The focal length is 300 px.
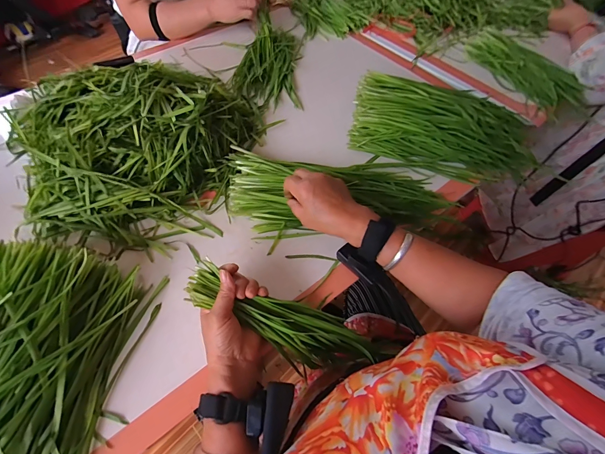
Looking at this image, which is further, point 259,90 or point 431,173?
point 259,90

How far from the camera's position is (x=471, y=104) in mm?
557

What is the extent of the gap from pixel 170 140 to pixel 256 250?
0.226m

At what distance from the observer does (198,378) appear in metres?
0.343

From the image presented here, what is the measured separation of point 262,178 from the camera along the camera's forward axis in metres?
0.497

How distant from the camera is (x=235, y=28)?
824 mm

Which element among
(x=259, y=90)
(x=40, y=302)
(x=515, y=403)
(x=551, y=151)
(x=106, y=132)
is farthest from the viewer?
(x=551, y=151)

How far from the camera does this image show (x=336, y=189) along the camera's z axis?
42.1 centimetres

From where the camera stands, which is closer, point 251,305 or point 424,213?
point 251,305

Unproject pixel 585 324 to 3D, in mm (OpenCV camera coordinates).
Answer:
(229, 79, 250)

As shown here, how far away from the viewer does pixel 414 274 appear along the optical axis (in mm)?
381

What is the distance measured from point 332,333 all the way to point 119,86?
1.695 feet

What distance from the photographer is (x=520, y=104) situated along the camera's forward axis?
70.4 cm

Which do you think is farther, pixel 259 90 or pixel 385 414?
pixel 259 90

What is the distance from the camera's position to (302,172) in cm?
44.1

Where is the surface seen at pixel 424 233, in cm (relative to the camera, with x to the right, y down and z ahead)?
(55.3, 3.1, 137.7)

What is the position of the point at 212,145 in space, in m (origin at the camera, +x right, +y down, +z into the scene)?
(-0.157, -0.141, 0.518)

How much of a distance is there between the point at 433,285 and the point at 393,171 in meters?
0.256

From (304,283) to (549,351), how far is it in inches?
10.96

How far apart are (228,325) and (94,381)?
7.05 inches

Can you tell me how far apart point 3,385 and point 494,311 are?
20.59 inches

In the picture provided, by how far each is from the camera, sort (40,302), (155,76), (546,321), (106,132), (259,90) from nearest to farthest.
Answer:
(546,321) < (40,302) < (106,132) < (155,76) < (259,90)

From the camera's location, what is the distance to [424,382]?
8.79 inches
